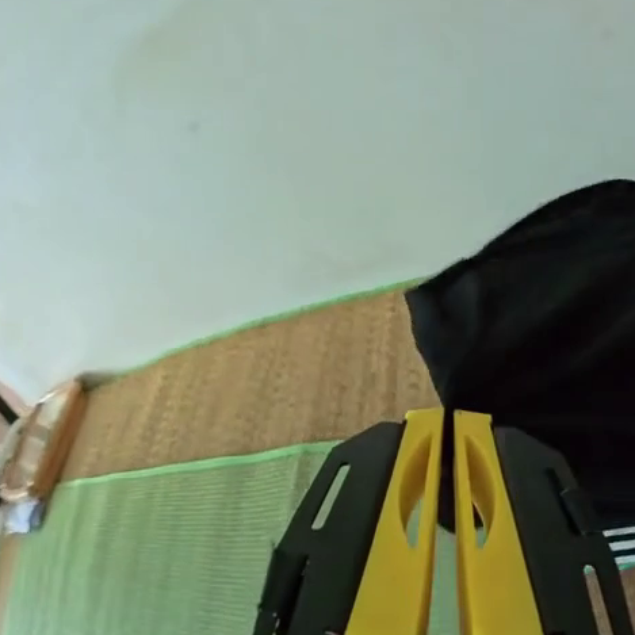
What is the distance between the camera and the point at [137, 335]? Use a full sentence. From where the picture was taken, the point at [137, 335] is about 967 mm away.
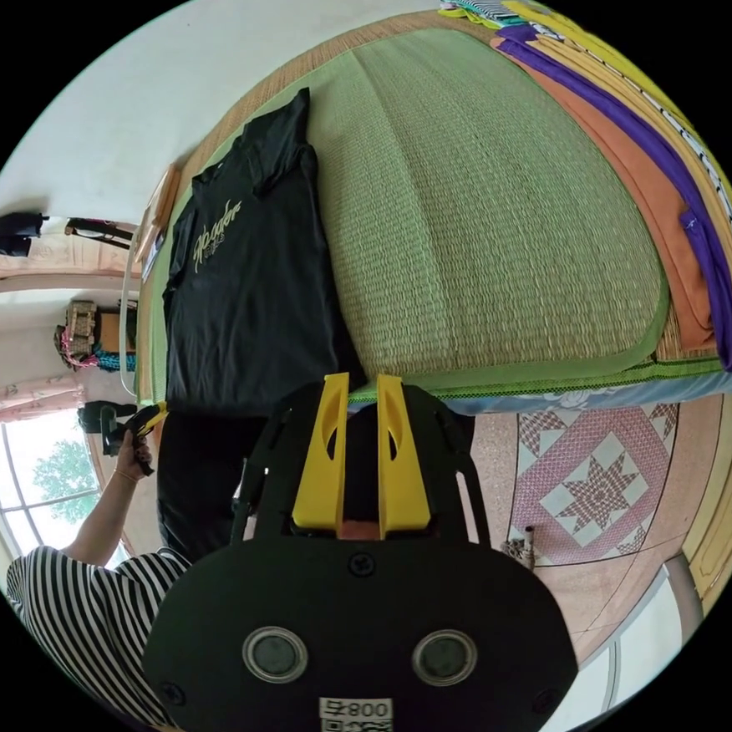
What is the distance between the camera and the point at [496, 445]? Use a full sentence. From where the picture was taken, the point at [496, 445] is about 661 mm away.
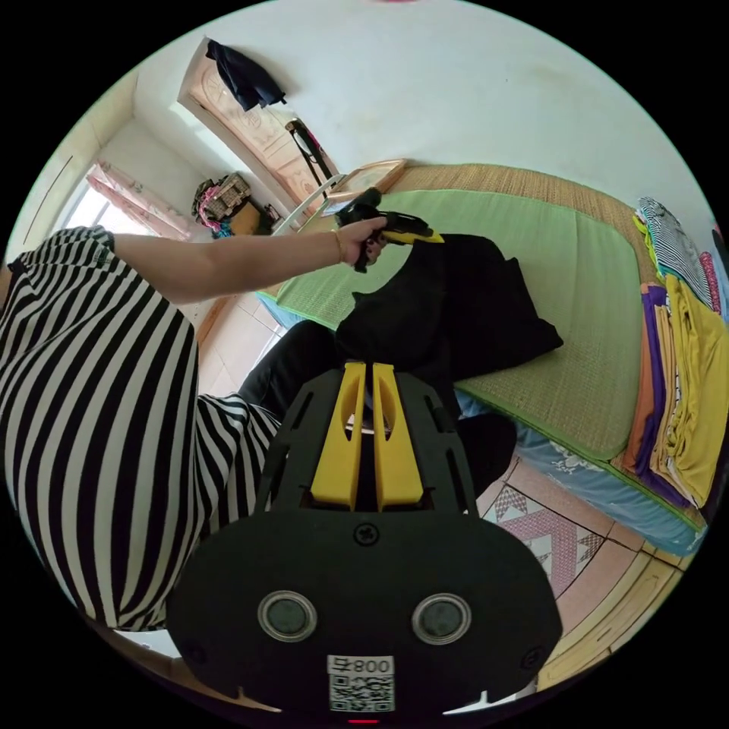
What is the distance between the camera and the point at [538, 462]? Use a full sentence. From where the picture was taken, the point at [538, 462] is about 389 mm away.
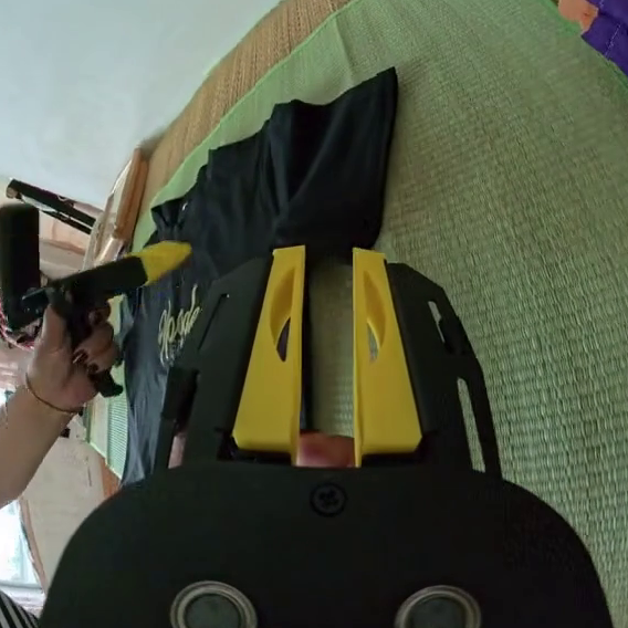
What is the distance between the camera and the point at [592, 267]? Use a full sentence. From where the picture was taken, the point at [592, 267] is about 133 mm away.
